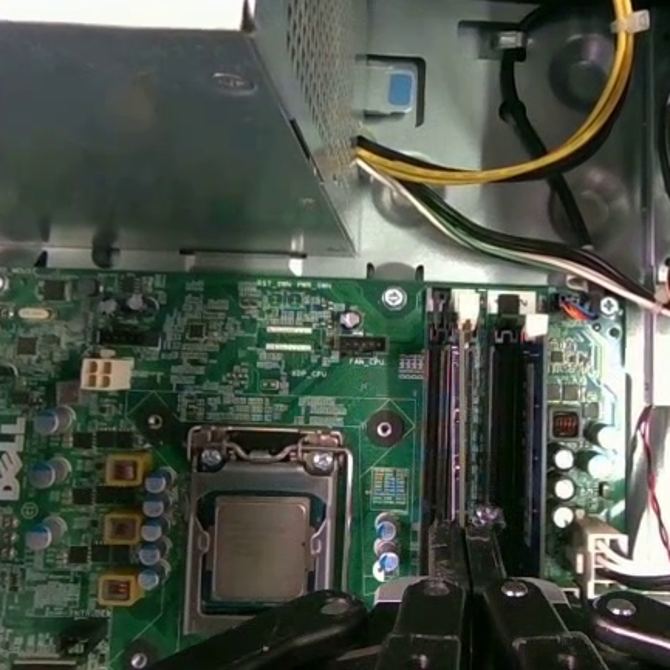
[INFO] the square silver processor socket at <260, 542> width estimate (m): 0.031
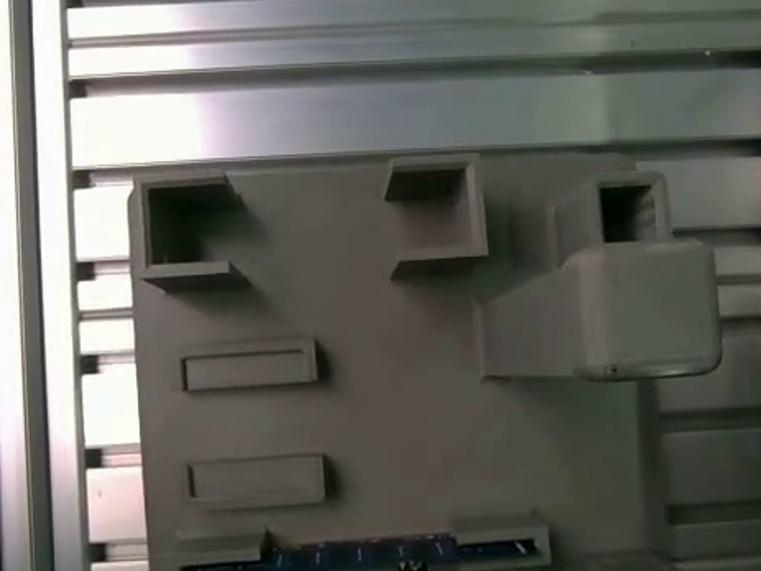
[INFO] the grey plastic block at <262, 362> width estimate (m): 0.017
